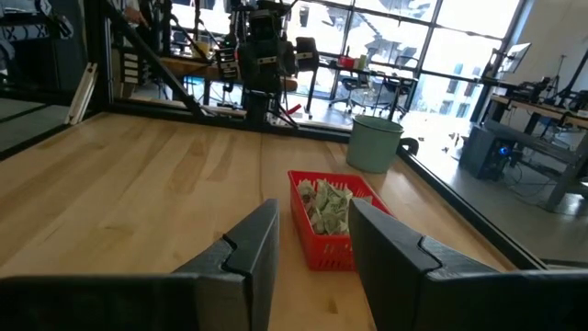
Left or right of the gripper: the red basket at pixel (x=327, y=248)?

Right.

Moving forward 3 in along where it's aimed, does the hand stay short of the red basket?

Yes.

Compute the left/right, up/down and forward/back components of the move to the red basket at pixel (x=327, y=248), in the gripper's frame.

Right: 1.0 in / down: 5.3 in / forward: 6.4 in.

